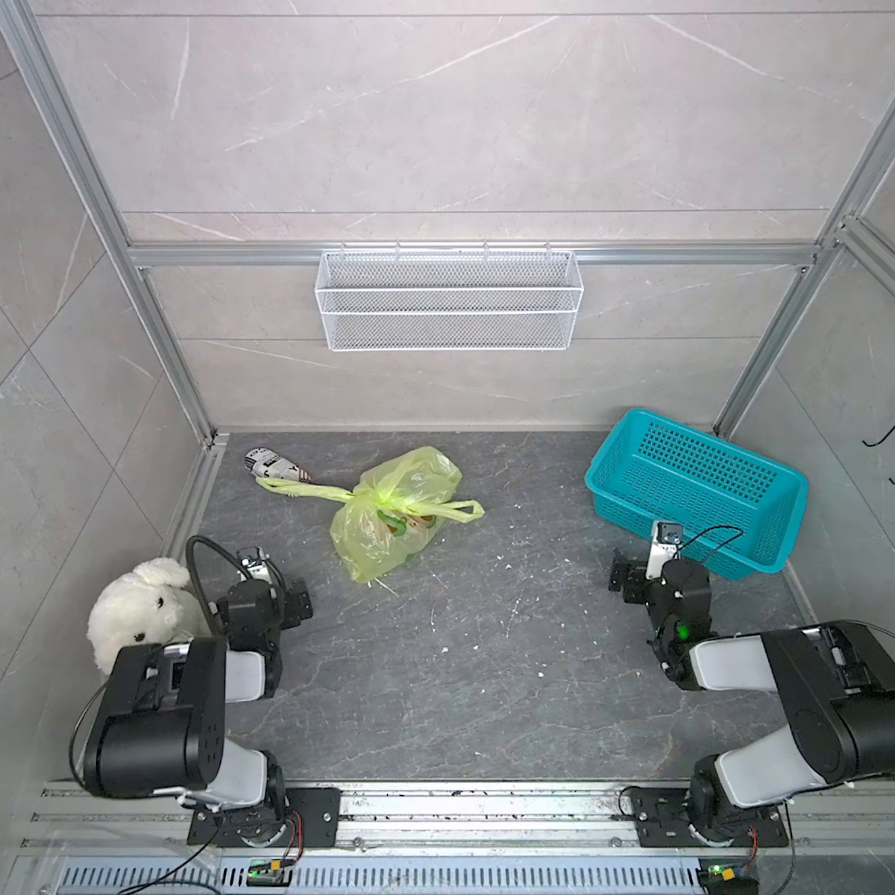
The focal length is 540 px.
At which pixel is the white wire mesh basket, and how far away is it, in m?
(516, 306), 0.900 m
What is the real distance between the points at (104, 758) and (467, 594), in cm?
62.7
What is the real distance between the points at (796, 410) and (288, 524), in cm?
100.8
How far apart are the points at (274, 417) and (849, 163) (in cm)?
114.2
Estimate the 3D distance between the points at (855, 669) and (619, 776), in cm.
39.9
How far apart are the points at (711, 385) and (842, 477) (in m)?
0.329
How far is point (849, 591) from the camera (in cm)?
92.9
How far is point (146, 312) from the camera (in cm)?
99.6
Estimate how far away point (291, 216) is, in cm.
90.0
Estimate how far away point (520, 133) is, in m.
0.803
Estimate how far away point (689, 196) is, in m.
0.878
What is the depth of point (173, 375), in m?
1.109
